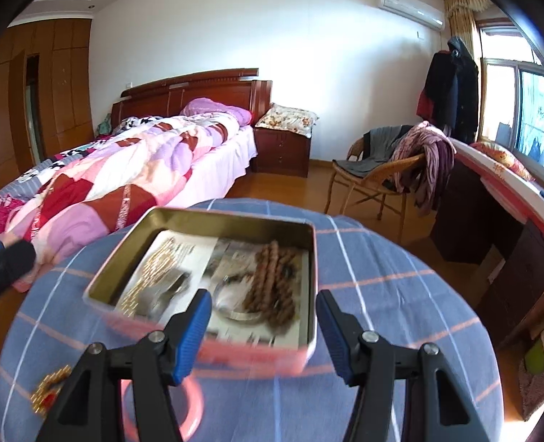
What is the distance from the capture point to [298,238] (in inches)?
9.71

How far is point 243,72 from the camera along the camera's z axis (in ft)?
6.070

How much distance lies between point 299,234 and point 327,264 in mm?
49

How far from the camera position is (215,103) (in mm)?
1794

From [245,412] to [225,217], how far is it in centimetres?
19.7

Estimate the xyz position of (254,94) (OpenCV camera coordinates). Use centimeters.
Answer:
(-15.2, -123.2, 188.1)

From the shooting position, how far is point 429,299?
0.629ft

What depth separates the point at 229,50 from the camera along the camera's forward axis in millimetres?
1802

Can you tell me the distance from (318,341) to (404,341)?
8.6 cm

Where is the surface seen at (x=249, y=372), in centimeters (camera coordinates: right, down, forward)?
(-1.6, 11.7, 14.2)

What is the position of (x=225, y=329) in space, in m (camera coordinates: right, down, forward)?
(-0.040, 0.094, 0.173)

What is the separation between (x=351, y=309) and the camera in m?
0.195

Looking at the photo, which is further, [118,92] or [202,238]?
[118,92]

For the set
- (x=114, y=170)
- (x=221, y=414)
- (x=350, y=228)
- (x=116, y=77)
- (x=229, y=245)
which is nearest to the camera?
(x=221, y=414)

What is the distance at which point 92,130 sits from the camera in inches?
91.52

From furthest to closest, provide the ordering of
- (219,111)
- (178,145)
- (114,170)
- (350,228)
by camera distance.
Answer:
(219,111) > (178,145) > (114,170) > (350,228)

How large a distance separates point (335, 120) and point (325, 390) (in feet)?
7.820

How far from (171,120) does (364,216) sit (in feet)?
5.457

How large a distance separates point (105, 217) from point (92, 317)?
386mm

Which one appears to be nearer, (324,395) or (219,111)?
(324,395)

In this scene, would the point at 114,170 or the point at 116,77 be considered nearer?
the point at 114,170

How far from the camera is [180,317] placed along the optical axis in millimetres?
83

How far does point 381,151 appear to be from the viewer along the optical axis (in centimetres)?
120.3
